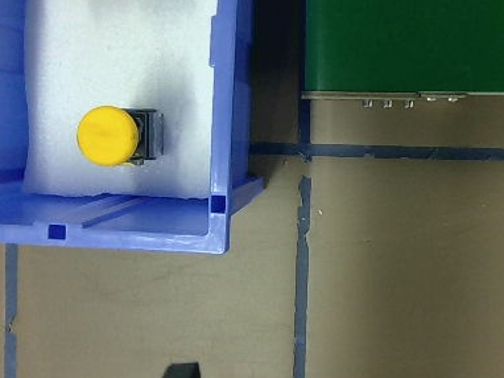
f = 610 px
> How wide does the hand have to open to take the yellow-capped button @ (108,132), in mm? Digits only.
38
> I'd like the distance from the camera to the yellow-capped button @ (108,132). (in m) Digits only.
0.384
